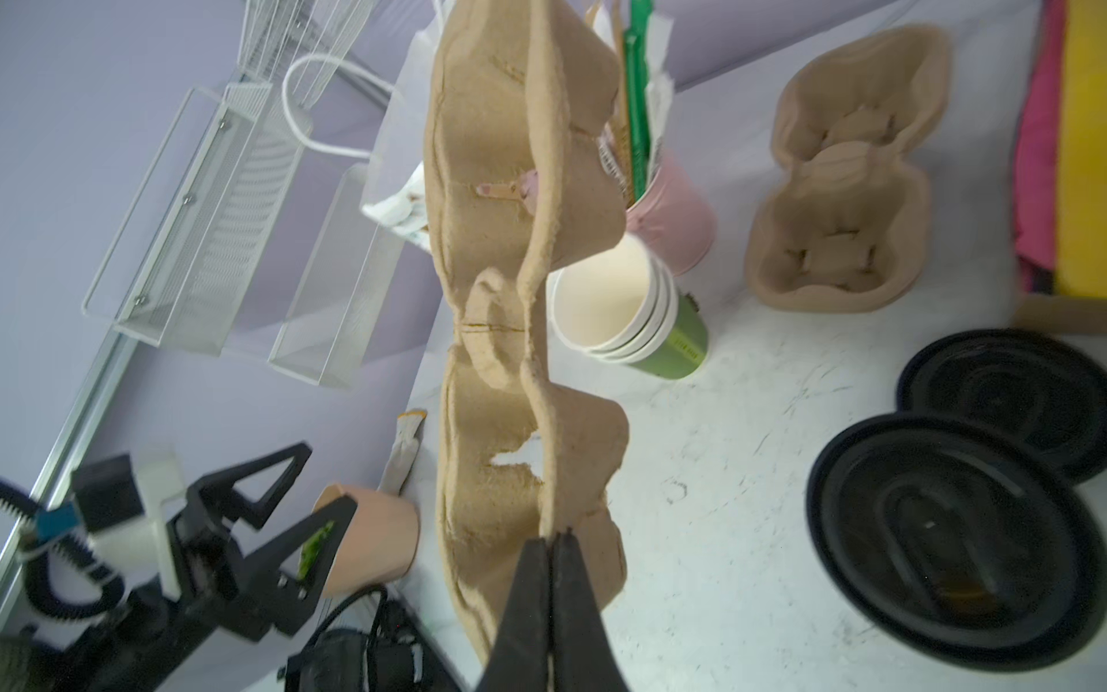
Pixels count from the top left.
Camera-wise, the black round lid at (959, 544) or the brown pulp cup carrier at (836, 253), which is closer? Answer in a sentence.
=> Of the two, the black round lid at (959, 544) and the brown pulp cup carrier at (836, 253), the one nearest the camera is the black round lid.
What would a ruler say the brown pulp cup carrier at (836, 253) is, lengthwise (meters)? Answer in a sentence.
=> The longest visible dimension of the brown pulp cup carrier at (836, 253) is 0.212 meters.
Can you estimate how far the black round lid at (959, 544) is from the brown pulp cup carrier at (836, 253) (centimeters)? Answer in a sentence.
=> Measured point to point, the brown pulp cup carrier at (836, 253) and the black round lid at (959, 544) are 21.9 centimeters apart.
